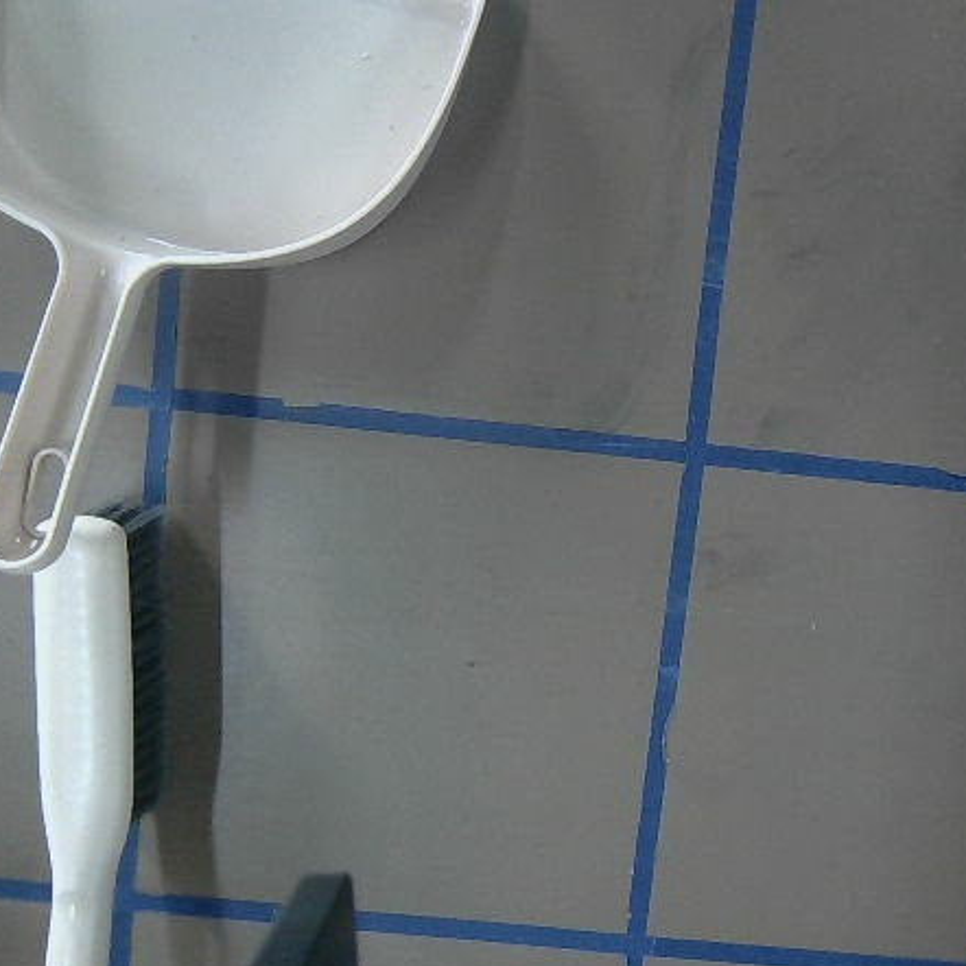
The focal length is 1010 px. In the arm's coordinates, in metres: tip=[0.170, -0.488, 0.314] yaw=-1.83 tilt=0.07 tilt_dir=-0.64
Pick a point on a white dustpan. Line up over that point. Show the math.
White dustpan: at (158, 132)
Going straight down, the gripper lands at: (595, 629)
Offset right in the image ≈ -0.191 m
Offset up in the image ≈ 0.226 m
Image right, in the arm's axes = (cos(yaw), sin(yaw)) = (cos(-1.83), sin(-1.83)) = (-0.256, -0.967)
Image up, in the arm's axes = (-sin(yaw), cos(yaw)) = (0.967, -0.256)
Move = offset right × image right + offset up × image up = -0.191 × (-0.256, -0.967) + 0.226 × (0.967, -0.256) = (0.267, 0.127) m
Target = tip + move = (0.170, -0.488) + (0.267, 0.127) = (0.437, -0.361) m
Length of the move = √(0.267² + 0.127²) = 0.296 m
Lined up already (within 0.02 m)? 0.296 ≥ 0.02, so no
